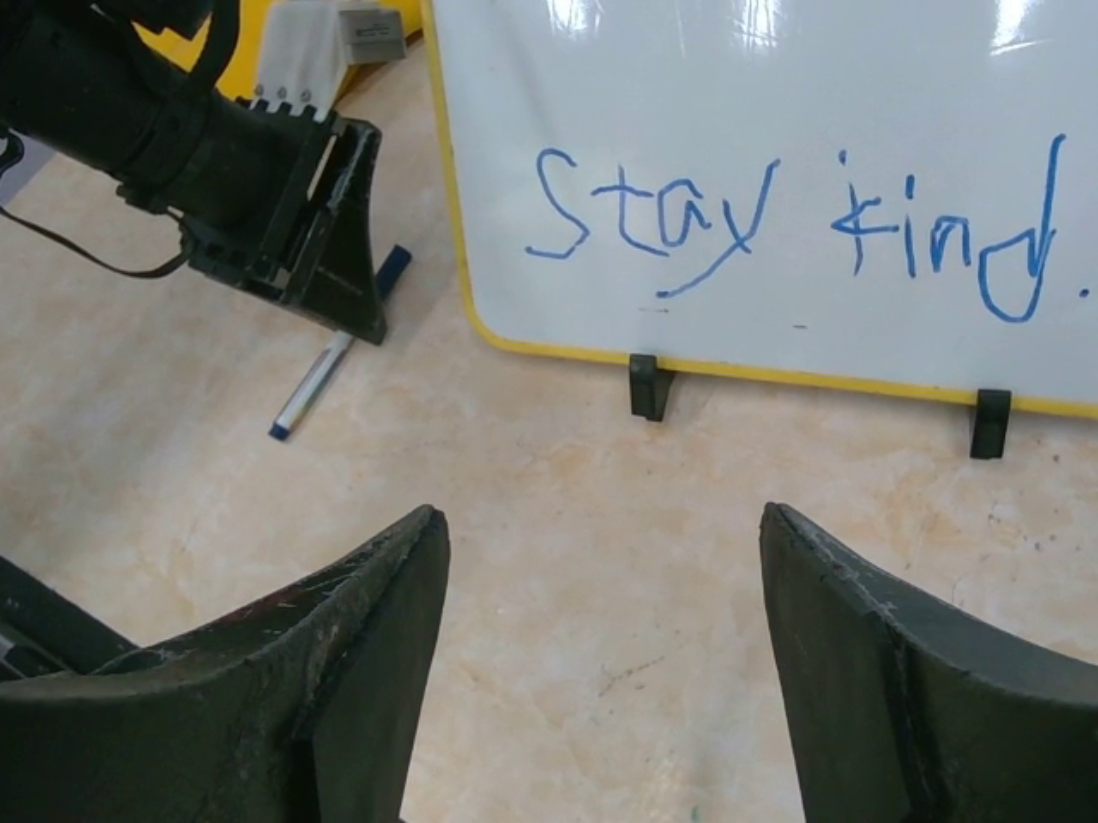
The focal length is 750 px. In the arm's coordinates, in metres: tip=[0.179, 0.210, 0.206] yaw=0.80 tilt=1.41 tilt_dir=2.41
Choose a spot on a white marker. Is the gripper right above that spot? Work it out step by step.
White marker: at (328, 359)
Going straight down, the gripper lands at: (711, 697)
Offset right in the image ≈ -0.212 m
Offset up in the image ≈ 0.193 m
Image right, in the arm's axes = (cos(yaw), sin(yaw)) = (cos(0.80), sin(0.80)) = (0.697, 0.717)
Image up, in the arm's axes = (-sin(yaw), cos(yaw)) = (-0.717, 0.697)
Move = offset right · image right + offset up · image up = -0.212 · (0.697, 0.717) + 0.193 · (-0.717, 0.697) = (-0.286, -0.017) m
Goal = tip + move = (0.179, 0.210) + (-0.286, -0.017) = (-0.107, 0.193) m
Length of the move = √((-0.286)² + (-0.017)²) = 0.287 m
Lined up (within 0.02 m)? 0.287 ≥ 0.02, so no
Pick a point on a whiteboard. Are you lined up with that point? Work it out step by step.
Whiteboard: at (930, 198)
Going straight down, the gripper lands at: (711, 697)
Offset right in the image ≈ 0.108 m
Offset up in the image ≈ 0.165 m
Image right, in the arm's axes = (cos(yaw), sin(yaw)) = (cos(0.80), sin(0.80)) = (0.697, 0.717)
Image up, in the arm's axes = (-sin(yaw), cos(yaw)) = (-0.717, 0.697)
Move = offset right · image right + offset up · image up = 0.108 · (0.697, 0.717) + 0.165 · (-0.717, 0.697) = (-0.043, 0.192) m
Goal = tip + move = (0.179, 0.210) + (-0.043, 0.192) = (0.136, 0.402) m
Length of the move = √((-0.043)² + 0.192²) = 0.197 m
Lined up (within 0.02 m)? 0.197 ≥ 0.02, so no
